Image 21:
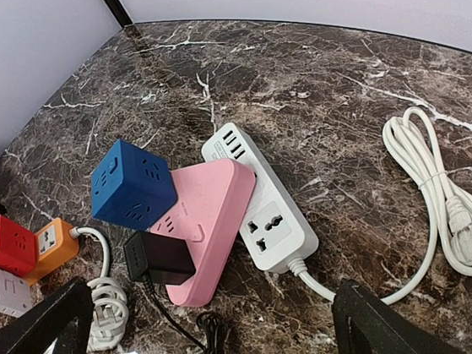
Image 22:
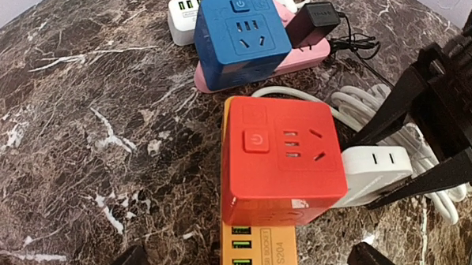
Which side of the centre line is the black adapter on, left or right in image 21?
left

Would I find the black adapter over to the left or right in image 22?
right

